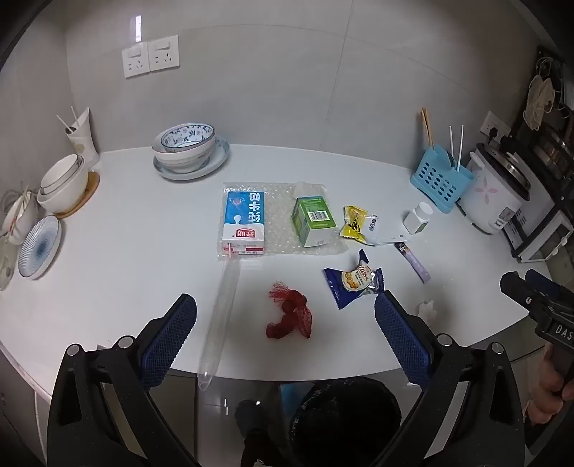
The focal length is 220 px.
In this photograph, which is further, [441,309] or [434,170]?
[434,170]

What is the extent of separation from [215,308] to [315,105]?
1.639 ft

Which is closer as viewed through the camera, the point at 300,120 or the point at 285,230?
the point at 285,230

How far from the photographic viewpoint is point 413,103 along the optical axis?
17.34 inches

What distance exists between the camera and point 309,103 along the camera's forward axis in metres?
0.476

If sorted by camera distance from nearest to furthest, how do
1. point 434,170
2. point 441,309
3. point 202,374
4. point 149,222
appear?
point 202,374
point 441,309
point 149,222
point 434,170

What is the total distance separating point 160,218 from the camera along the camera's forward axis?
39.0 cm

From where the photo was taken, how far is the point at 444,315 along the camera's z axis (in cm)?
32.4

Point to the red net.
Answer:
(288, 316)

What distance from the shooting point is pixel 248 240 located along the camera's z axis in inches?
12.89

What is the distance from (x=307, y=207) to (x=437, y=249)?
0.329 m

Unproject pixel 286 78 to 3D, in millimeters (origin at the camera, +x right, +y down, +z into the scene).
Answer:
(3, -368, 421)

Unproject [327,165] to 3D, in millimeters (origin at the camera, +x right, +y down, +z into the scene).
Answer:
(111, -184, 553)

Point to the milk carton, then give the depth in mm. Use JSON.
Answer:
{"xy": [244, 223], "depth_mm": 346}

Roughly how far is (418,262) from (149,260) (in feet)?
1.670

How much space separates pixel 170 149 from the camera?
1.281ft

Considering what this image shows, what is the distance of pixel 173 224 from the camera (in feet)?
1.265

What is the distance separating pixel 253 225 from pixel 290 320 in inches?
6.11

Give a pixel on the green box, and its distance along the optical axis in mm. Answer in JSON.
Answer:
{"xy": [314, 221], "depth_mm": 352}

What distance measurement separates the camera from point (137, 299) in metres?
0.289
